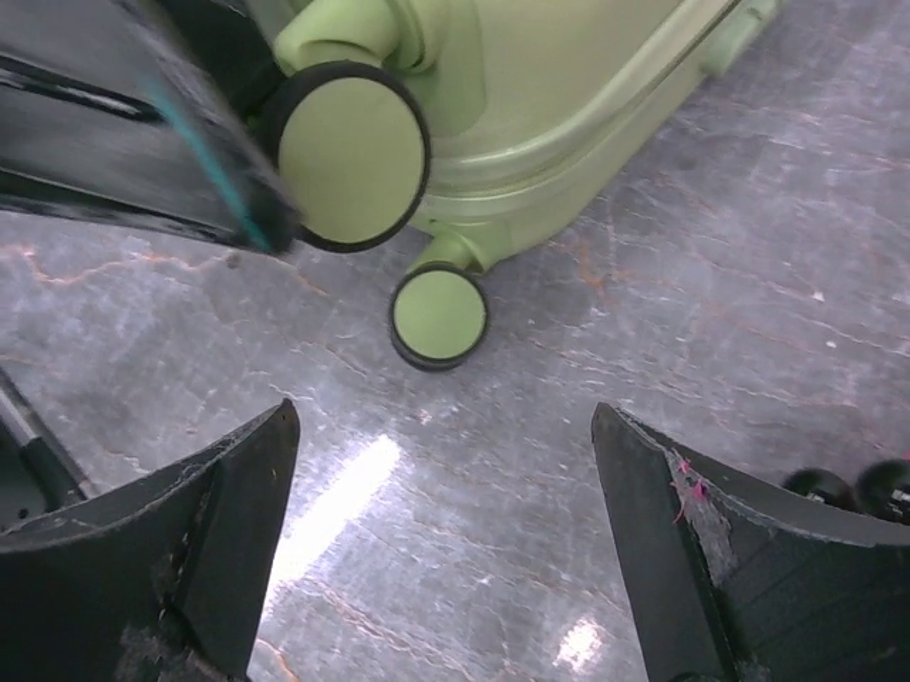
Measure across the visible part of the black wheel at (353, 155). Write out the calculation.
Actual size ≈ 4.9 cm
Edges: (315, 66), (388, 237)
Size in pixels = √((388 - 315)² + (237 - 66)²) = 186 px
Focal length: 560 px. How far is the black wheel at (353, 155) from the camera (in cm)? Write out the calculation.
Depth = focal length × actual size / size in pixels = 560 × 4.9 / 186 = 14.8 cm
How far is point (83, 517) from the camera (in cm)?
7.8
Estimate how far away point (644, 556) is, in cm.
11.1
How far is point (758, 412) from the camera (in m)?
0.31
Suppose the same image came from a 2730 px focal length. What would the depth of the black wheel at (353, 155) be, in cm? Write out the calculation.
Depth = focal length × actual size / size in pixels = 2730 × 4.9 / 186 = 71.9 cm
